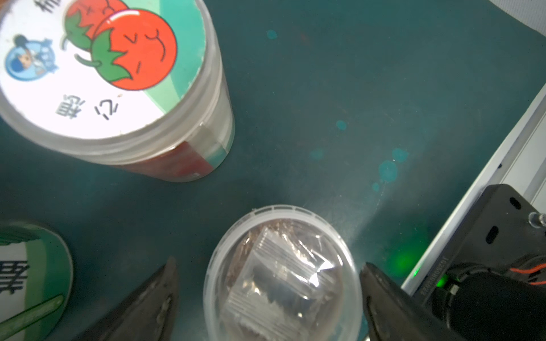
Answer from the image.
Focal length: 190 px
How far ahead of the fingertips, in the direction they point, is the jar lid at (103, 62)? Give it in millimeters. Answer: 17 millimetres
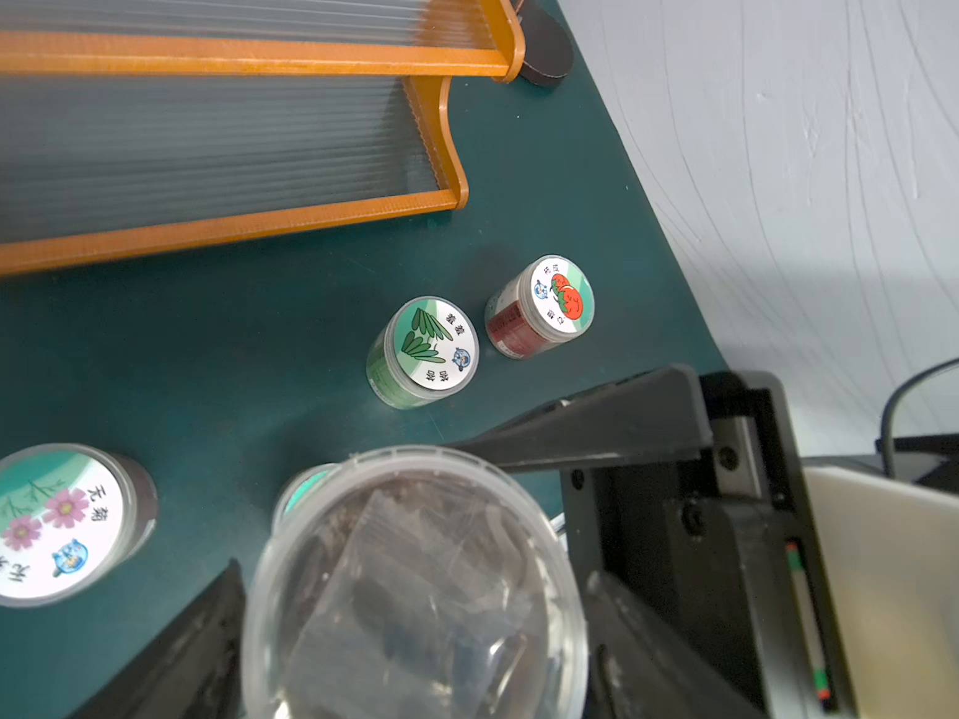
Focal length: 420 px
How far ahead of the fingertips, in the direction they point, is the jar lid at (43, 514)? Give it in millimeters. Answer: 113 millimetres
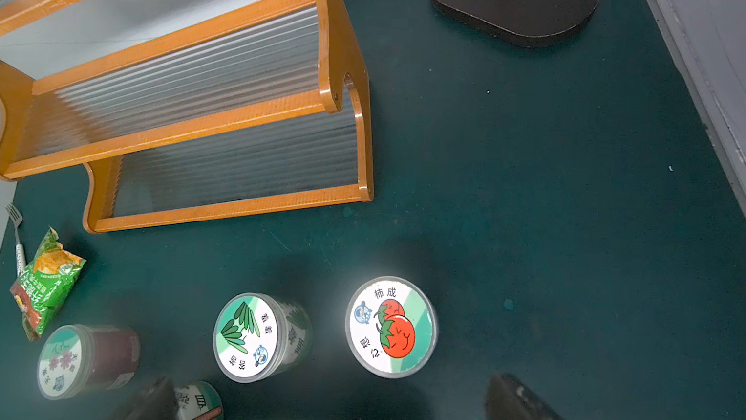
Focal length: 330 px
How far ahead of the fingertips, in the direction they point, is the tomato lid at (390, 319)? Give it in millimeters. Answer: 170 millimetres
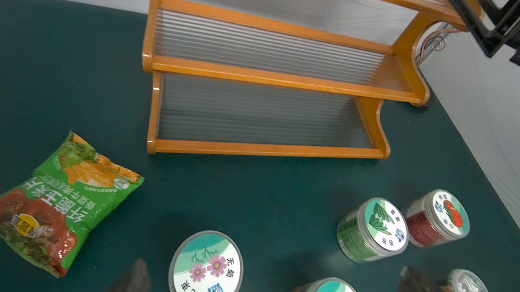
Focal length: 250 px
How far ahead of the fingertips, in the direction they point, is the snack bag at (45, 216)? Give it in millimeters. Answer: 168 millimetres
